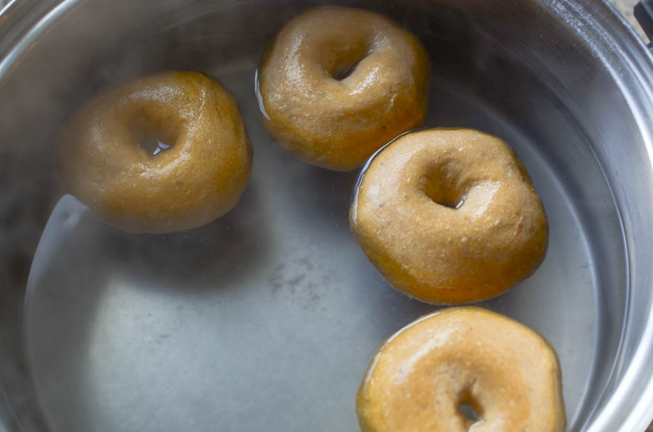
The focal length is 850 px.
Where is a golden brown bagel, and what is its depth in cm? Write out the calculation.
Location: (446, 231)
Endpoints: (358, 188), (546, 246)
Size in pixels = √((546 - 358)² + (246 - 188)²) = 197 px
Actual size ≈ 9.3 cm
Depth = focal length × actual size / size in pixels = 850 × 9.3 / 197 = 40.1 cm
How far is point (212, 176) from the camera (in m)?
0.420
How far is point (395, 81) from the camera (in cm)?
42.6
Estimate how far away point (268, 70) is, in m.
0.442
